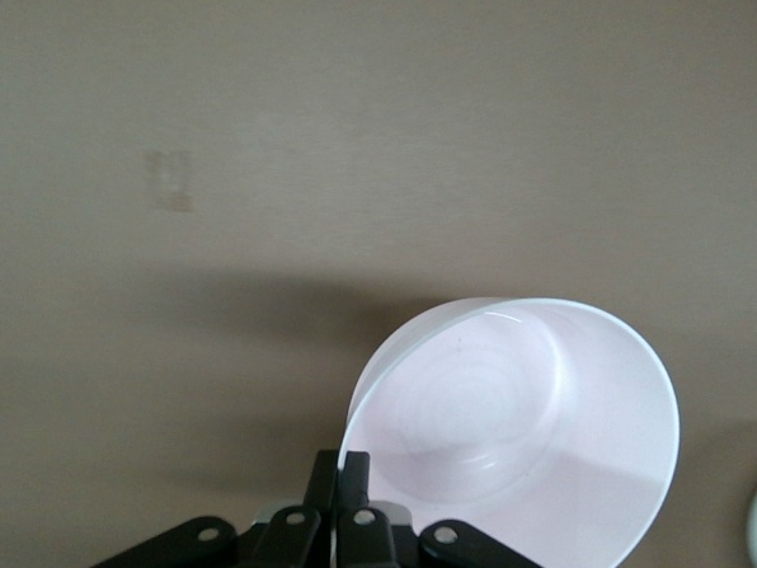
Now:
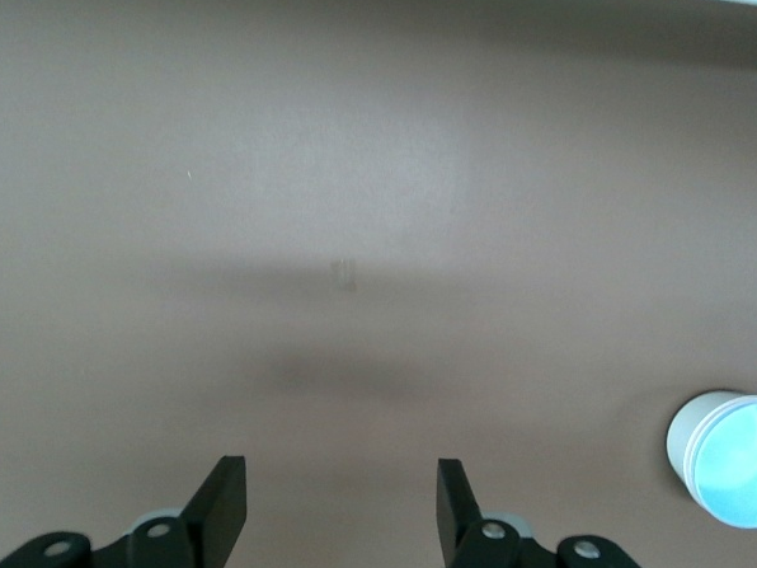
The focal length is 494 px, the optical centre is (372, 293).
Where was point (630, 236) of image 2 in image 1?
[724, 154]
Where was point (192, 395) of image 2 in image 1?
out of view
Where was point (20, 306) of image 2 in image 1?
out of view
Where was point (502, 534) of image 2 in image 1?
on the gripper
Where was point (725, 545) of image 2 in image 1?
out of view
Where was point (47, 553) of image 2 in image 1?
on the gripper
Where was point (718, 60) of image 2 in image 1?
out of view
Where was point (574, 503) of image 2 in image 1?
out of view
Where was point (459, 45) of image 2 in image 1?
out of view
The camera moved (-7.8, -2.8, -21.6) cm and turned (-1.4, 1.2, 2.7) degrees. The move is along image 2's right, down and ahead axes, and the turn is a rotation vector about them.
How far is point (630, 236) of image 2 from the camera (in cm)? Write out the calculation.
Same point in image 1: (724, 154)
Lens distortion: small
Corrected for the turn = (724, 154) rotated by (1.4, -1.2, -2.7) degrees = (704, 127)
Shift in y = 127 - 236 = -109 px
Pixels from centre = 127 - 293 = -166 px
Depth = (focal length × move down - pixels from centre × move ahead) / shift = (494 × (-2.8) - (-166) × (-21.6)) / (-109) = (-1383.2 - 3585.6) / (-109) = -4968.8 / (-109) = 45.6 cm
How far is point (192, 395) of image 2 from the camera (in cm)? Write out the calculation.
Same point in image 1: out of view, so can't triangulate
Estimated depth ≈ 46.1 cm
